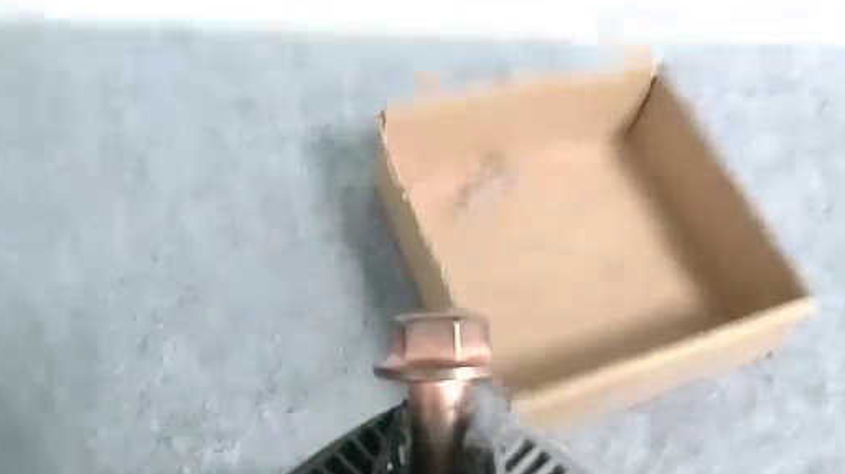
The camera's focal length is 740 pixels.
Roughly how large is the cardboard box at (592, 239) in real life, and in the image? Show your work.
Real size ~ 16.1 cm
Edges: (534, 80), (649, 394)
Size in pixels = sqrt((649 - 534)**2 + (394 - 80)**2) = 334 px
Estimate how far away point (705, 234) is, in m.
0.39
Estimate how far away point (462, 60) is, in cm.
44.3
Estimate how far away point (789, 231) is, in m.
0.42
